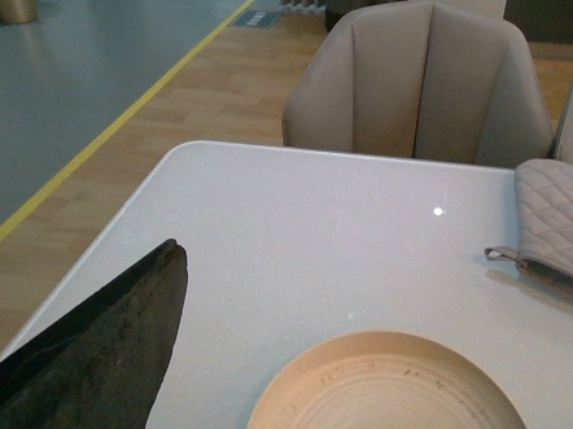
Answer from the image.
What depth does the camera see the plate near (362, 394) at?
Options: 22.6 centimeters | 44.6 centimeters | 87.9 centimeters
44.6 centimeters
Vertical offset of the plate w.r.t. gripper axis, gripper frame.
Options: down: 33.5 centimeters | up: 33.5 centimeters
down: 33.5 centimeters
